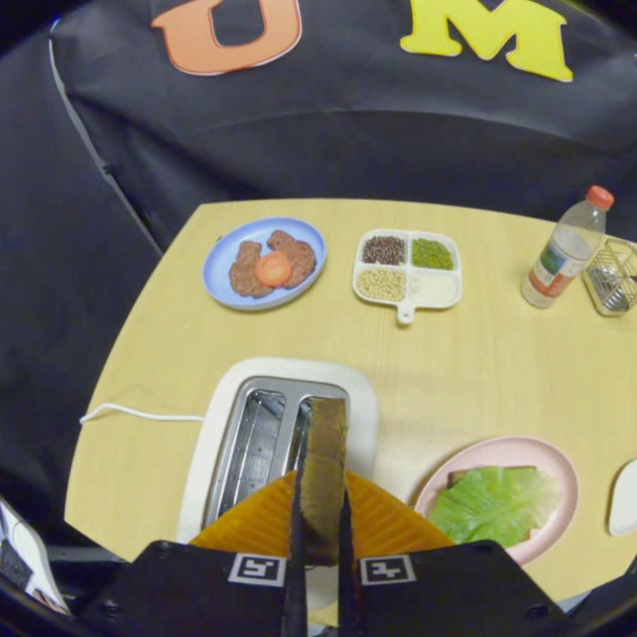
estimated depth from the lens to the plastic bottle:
0.287 m.
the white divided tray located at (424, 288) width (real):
0.164 m.
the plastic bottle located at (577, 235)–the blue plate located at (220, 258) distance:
0.531 m.
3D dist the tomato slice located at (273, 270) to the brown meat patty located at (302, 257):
0.053 m.
